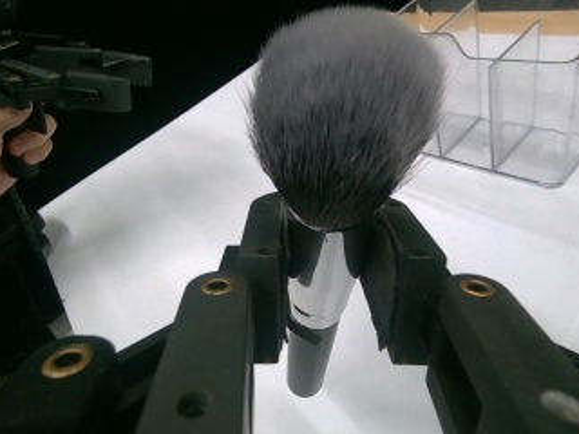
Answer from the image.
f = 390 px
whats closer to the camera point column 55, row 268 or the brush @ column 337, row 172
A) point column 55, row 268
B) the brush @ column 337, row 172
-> B
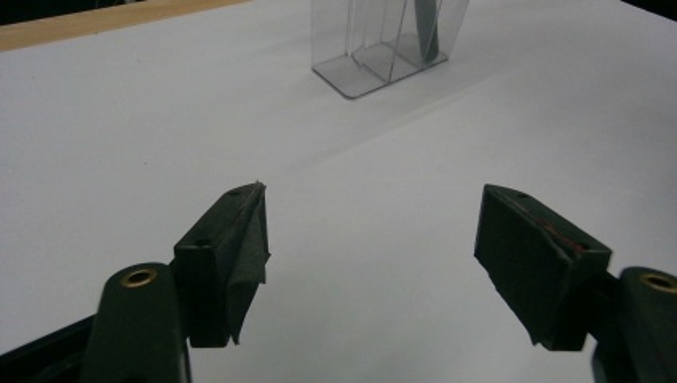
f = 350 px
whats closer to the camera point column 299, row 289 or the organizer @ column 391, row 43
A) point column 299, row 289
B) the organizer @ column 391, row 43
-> A
